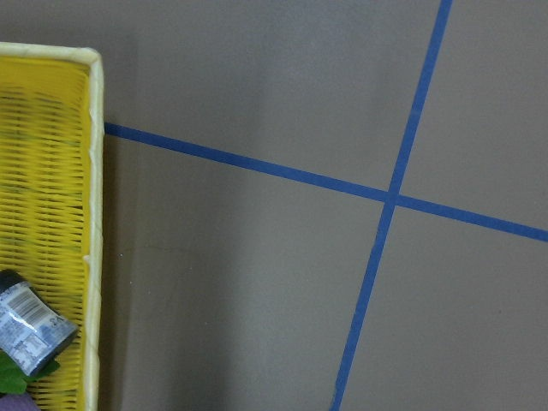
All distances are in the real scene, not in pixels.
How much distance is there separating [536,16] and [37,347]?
502 mm

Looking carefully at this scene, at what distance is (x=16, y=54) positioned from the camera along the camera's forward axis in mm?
272

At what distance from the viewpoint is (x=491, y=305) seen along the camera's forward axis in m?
0.369

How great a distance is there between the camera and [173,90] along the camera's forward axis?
346mm

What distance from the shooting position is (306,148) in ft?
1.161

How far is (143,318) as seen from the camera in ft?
1.170

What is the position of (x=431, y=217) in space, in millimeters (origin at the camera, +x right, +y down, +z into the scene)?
(144, 12, 362)

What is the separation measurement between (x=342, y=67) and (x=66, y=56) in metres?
0.219

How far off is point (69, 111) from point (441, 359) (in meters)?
0.400

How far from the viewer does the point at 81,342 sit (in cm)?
31.9

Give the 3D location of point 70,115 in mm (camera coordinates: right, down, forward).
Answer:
(-172, -75, 333)

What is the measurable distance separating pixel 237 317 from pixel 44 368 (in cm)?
15.9

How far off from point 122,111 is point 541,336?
438mm

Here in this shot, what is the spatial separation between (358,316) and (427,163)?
15.4 centimetres

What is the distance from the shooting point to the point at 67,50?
0.889 ft

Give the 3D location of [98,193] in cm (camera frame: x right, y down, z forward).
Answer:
(-12.4, -0.8, 27.7)

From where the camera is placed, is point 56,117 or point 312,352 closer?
point 56,117

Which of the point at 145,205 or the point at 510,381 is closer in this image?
the point at 145,205

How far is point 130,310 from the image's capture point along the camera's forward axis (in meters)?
0.355

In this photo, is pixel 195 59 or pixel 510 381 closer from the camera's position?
pixel 195 59

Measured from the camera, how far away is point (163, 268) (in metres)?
0.354
